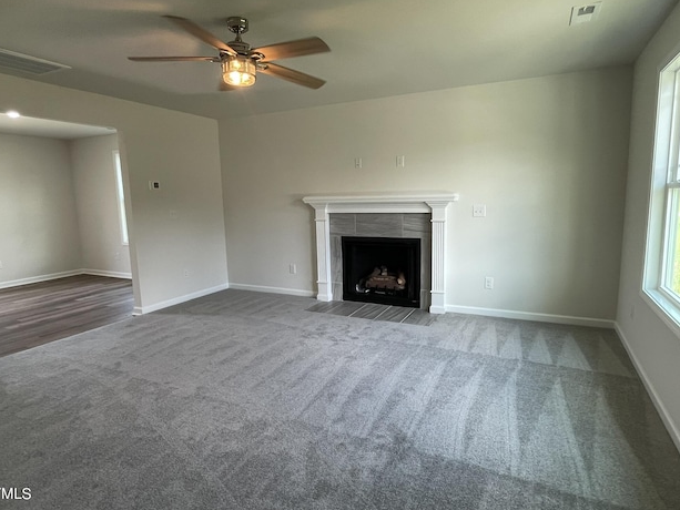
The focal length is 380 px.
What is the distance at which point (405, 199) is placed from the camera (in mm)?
4321

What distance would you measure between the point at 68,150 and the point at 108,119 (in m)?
3.81

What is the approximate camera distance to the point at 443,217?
4.24 m

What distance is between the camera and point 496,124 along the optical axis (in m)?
3.96

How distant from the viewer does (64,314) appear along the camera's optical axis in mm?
4760

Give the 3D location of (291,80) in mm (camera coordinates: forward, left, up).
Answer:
(2752, 349, 1253)

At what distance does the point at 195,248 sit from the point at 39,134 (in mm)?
3775

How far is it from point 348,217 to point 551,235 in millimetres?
2269

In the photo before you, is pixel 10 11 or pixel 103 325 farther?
pixel 103 325

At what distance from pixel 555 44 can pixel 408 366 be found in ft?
8.92

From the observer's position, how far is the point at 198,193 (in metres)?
5.36

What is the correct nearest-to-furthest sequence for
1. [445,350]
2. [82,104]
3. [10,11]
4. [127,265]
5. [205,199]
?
[10,11], [445,350], [82,104], [205,199], [127,265]

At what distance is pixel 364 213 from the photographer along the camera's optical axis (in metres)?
4.71

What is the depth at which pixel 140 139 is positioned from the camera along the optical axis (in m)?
4.56

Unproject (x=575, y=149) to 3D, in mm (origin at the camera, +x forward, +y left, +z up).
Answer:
(3668, -2269, 1022)

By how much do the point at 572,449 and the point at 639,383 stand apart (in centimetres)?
110

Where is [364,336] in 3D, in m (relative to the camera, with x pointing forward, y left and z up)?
(3.73, -0.24, -0.79)

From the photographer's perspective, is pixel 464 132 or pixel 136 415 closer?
pixel 136 415

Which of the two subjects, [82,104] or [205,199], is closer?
[82,104]

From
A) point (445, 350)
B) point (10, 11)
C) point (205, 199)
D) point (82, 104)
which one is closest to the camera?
point (10, 11)

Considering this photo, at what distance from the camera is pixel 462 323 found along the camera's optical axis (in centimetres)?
403

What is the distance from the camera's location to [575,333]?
365 centimetres

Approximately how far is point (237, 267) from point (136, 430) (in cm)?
365
